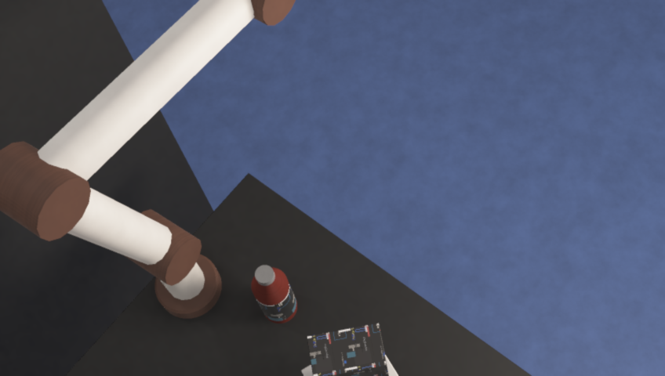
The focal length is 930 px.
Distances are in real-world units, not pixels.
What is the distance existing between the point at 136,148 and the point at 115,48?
0.940ft

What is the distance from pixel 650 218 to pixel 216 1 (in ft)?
5.485

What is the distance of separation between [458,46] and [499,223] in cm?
58.9

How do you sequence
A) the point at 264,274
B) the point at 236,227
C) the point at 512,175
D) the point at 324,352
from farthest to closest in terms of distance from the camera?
the point at 512,175 → the point at 236,227 → the point at 264,274 → the point at 324,352

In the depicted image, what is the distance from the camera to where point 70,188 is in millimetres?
1080

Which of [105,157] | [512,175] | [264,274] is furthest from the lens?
[512,175]

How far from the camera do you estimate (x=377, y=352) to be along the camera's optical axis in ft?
4.159

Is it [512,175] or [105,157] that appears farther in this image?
[512,175]

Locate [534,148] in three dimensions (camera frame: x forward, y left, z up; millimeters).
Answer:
(2619, -571, 112)

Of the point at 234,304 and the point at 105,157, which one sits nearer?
the point at 105,157

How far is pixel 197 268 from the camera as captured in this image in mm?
1549

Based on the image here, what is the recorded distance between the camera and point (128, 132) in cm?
113.9

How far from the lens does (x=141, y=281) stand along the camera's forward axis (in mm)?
2197

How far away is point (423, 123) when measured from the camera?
8.823 feet

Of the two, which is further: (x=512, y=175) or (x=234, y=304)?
(x=512, y=175)

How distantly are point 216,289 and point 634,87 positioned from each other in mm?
1586

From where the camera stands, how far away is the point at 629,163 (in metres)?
2.570

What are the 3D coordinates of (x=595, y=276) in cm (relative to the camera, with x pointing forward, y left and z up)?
(244.1, -69.3, -23.2)

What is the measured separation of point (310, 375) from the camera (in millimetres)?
1444

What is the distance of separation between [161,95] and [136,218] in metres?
0.225

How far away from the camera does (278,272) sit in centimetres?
149.3

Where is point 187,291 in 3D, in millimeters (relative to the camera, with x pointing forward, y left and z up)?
(1559, 243, -175)

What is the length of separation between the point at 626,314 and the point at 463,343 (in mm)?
1006
